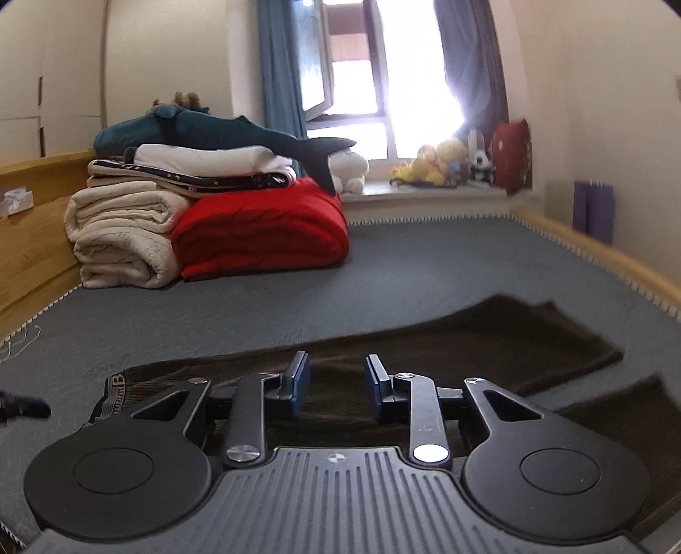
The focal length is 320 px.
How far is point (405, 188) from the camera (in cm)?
152.9
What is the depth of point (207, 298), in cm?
87.1
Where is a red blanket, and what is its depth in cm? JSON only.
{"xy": [294, 227], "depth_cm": 92.6}
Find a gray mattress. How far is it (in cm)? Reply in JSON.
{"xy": [405, 274], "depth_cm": 88.2}
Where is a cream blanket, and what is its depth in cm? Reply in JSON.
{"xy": [133, 204], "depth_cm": 97.4}
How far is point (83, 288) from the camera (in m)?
1.069
